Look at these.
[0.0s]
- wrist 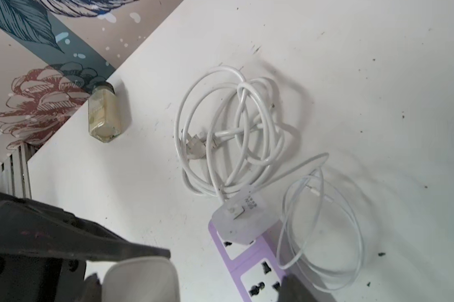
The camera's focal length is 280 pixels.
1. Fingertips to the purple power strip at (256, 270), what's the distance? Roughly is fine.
0.21 metres in a straight line.
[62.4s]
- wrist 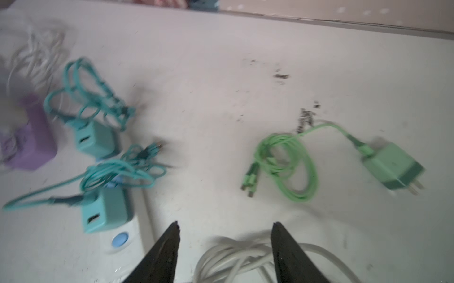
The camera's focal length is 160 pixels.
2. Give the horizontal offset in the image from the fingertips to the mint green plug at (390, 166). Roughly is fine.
About 0.21 metres right.
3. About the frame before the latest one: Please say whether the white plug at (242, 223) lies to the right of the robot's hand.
Yes
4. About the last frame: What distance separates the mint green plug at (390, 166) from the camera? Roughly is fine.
It's 0.20 metres away.
